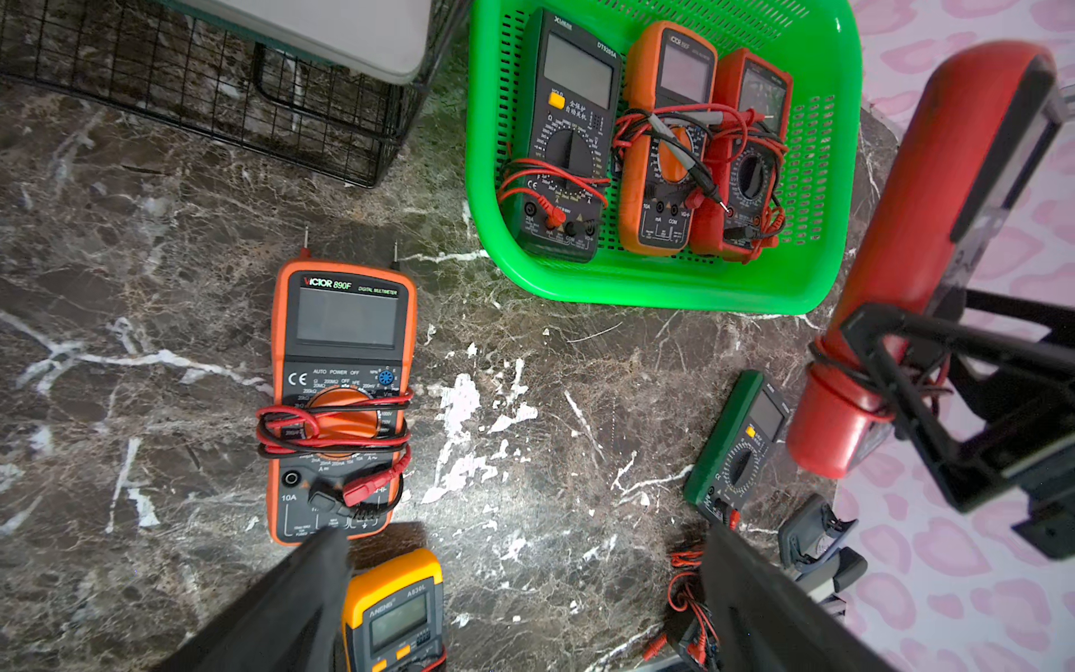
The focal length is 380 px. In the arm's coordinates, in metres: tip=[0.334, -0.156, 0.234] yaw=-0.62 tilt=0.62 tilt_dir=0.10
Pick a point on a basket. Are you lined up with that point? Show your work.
Basket: at (669, 290)
Spot straight below the gripper: (402, 400)
Offset right in the image: about 0.177 m
Offset up in the image: about 0.067 m
Image right, in the arm's axes = (cos(yaw), sin(yaw)) = (cos(-0.62), sin(-0.62)) = (0.814, -0.581)
Image up, in the arm's axes = (-sin(yaw), cos(yaw)) = (0.581, 0.814)
Move = offset right * image right + offset up * image up = 0.177 * (0.814, -0.581) + 0.067 * (0.581, 0.814) = (0.183, -0.048) m
Goal = tip + move = (0.334, -0.156) + (0.183, -0.048) = (0.517, -0.204) m
Length of the move = sqrt(0.183^2 + (-0.048)^2) = 0.189 m
Lined up (within 0.02 m)? 0.189 >= 0.02, so no
